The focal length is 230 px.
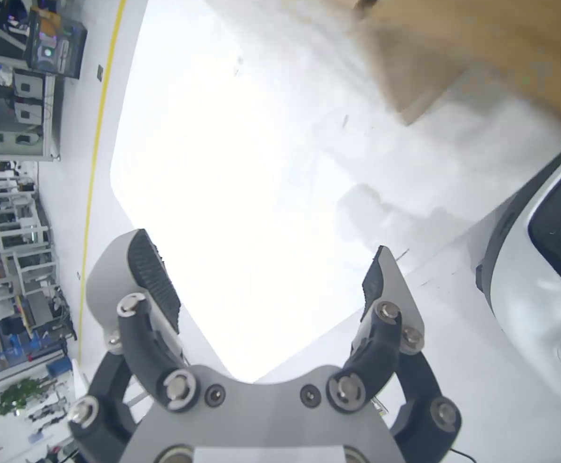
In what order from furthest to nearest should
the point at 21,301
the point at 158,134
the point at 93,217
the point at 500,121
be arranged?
1. the point at 21,301
2. the point at 93,217
3. the point at 158,134
4. the point at 500,121

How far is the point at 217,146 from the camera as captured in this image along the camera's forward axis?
32.9 centimetres

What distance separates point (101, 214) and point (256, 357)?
2570mm

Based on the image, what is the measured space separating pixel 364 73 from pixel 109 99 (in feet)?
7.563

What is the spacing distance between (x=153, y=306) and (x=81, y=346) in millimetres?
5196

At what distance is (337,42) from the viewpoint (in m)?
0.222

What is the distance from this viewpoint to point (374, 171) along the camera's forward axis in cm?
22.6

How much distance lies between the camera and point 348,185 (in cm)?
24.1

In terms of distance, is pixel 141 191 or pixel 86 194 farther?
pixel 86 194

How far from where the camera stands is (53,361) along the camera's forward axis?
3681 millimetres

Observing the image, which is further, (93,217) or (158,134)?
(93,217)

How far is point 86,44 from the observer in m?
1.817

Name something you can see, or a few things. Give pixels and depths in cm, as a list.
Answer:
- table (255, 151): 29.5 cm

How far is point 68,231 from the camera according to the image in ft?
9.376

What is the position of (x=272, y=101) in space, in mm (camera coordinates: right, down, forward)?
(-9, -157, 271)

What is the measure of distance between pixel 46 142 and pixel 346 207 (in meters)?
3.782

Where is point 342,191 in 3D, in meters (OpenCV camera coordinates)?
(0.066, -0.042, 0.245)

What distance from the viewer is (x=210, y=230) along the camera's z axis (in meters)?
0.367
